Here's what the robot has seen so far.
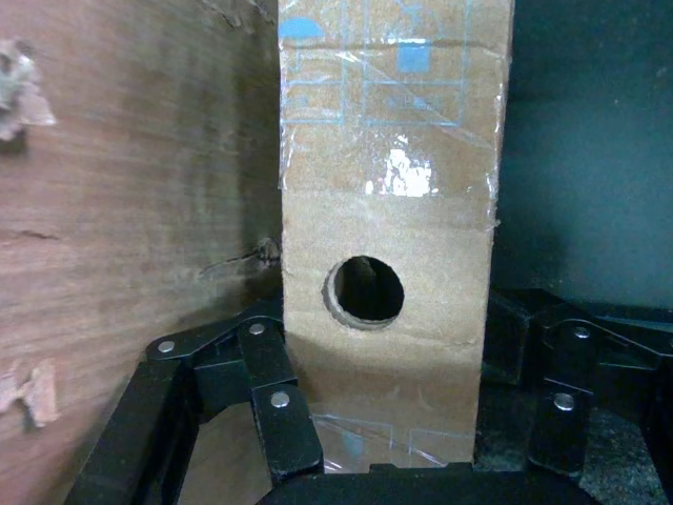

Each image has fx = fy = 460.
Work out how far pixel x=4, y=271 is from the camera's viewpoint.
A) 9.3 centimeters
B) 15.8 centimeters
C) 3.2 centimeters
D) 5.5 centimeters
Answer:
A) 9.3 centimeters
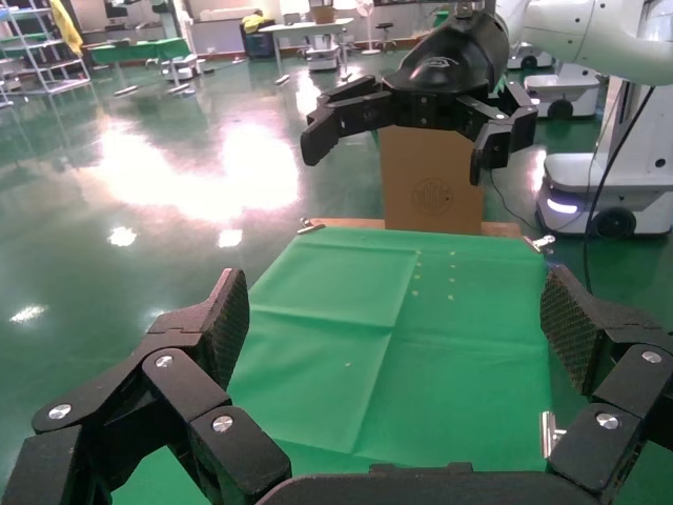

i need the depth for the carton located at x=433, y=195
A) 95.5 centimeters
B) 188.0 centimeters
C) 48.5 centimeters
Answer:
B) 188.0 centimeters
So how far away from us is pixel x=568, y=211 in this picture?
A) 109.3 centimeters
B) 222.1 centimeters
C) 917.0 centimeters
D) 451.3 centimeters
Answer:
B) 222.1 centimeters
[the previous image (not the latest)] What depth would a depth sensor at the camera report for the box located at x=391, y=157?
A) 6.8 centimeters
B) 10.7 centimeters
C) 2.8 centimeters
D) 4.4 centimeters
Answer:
B) 10.7 centimeters
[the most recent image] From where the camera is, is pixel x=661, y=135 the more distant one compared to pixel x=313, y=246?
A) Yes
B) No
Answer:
A) Yes
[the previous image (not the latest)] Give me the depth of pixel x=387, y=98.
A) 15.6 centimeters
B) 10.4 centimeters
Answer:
B) 10.4 centimeters
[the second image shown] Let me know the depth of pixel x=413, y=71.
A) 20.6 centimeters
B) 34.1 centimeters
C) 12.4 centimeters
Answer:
B) 34.1 centimeters
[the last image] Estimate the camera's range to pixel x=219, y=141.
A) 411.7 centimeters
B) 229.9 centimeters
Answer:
A) 411.7 centimeters
